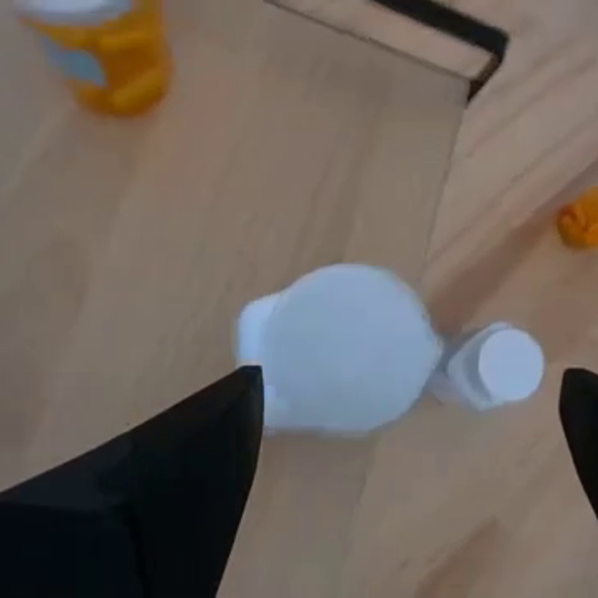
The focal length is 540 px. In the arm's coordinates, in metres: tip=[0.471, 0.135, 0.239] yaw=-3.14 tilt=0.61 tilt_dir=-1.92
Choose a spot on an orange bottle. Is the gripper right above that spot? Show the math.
Orange bottle: at (105, 35)
Spot straight below the gripper: (404, 399)
Offset right in the image ≈ -0.079 m
Offset up in the image ≈ 0.104 m
Image right, in the arm's axes = (cos(yaw), sin(yaw)) = (cos(-3.14), sin(-3.14)) = (-1.000, -0.002)
Image up, in the arm's axes = (-sin(yaw), cos(yaw)) = (0.002, -1.000)
Move = offset right × image right + offset up × image up = -0.079 × (-1.000, -0.002) + 0.104 × (0.002, -1.000) = (0.079, -0.104) m
Goal = tip + move = (0.471, 0.135) + (0.079, -0.104) = (0.550, 0.031) m
Length of the move = √(0.079² + (-0.104)²) = 0.131 m
Lined up (within 0.02 m)? 0.131 ≥ 0.02, so no
